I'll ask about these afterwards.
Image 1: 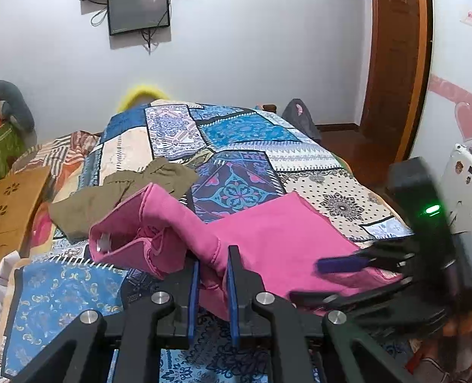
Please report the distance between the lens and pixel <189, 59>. 4.7 ft
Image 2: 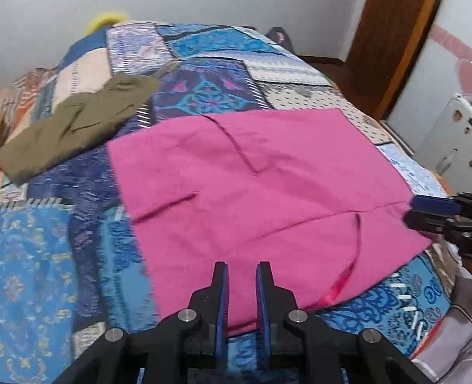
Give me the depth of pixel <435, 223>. 0.5 ft
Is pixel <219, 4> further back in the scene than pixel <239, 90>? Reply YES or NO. YES
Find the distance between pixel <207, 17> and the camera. 4.4 ft
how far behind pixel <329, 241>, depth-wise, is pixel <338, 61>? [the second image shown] 6.5 ft
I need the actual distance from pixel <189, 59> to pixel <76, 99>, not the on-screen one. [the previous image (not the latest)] 2.8 ft
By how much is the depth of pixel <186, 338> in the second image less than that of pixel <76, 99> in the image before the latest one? 3.9 ft
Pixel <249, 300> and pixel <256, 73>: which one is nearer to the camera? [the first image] pixel <249, 300>
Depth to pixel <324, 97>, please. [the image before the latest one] 6.6 ft
